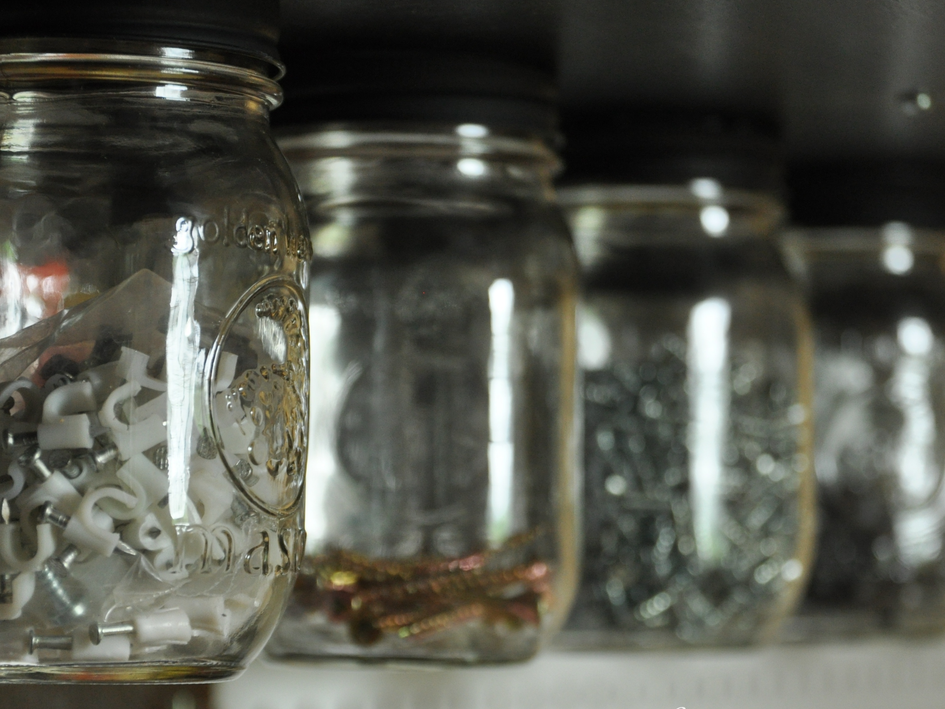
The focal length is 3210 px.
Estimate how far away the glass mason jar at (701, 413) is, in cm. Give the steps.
Opposite edges: (698, 177), (701, 643)
Real size ~ 11.5 cm
Size in pixels = sqrt((701 - 698)**2 + (643 - 177)**2) = 466 px
Distance = focal length * real size / size in pixels = 3210 * 11.5 / 466 = 79.2 cm
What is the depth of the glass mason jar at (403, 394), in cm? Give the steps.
Opposite edges: (437, 130), (420, 661)
Real size ~ 11.9 cm
Size in pixels = sqrt((437 - 420)**2 + (661 - 130)**2) = 531 px
Distance = focal length * real size / size in pixels = 3210 * 11.9 / 531 = 71.9 cm
